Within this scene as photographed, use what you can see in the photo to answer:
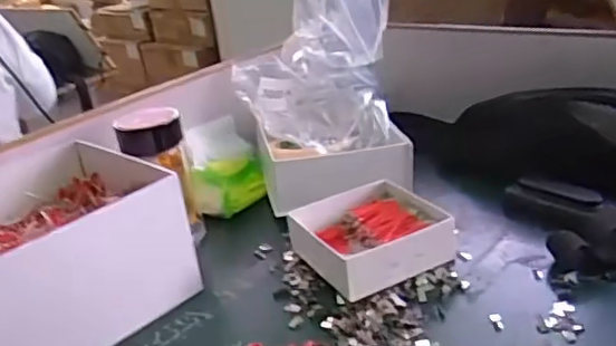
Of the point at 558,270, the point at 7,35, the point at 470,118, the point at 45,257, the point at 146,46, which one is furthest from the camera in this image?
the point at 146,46

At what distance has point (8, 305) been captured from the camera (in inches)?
18.33

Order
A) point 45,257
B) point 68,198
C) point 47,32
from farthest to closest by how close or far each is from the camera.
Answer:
point 47,32 > point 68,198 > point 45,257

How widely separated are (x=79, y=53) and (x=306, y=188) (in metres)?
1.085

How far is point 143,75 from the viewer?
2.764 m

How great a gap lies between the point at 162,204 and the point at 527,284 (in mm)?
316

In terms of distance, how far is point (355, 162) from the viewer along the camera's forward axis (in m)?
0.677

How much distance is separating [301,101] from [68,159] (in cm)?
30.7

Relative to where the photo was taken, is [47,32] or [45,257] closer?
[45,257]

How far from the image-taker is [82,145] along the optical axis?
2.103 ft

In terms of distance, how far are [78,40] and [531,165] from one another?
48.40 inches

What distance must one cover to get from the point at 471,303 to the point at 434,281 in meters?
0.039

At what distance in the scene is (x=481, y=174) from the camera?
0.689 metres

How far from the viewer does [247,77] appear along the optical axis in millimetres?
781

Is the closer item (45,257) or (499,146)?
(45,257)

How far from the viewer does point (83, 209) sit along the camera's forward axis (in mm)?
601

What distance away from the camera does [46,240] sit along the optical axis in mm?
474

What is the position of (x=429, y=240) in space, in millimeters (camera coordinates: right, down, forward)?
(104, 58, 549)

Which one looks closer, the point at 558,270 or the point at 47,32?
the point at 558,270

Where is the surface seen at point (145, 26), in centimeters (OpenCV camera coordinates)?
(-70.6, -63.8, 278.4)

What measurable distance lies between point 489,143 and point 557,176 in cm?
8.1

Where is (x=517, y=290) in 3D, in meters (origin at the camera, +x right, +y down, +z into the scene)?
(0.174, 0.098, 0.533)

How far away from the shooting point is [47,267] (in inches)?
19.00
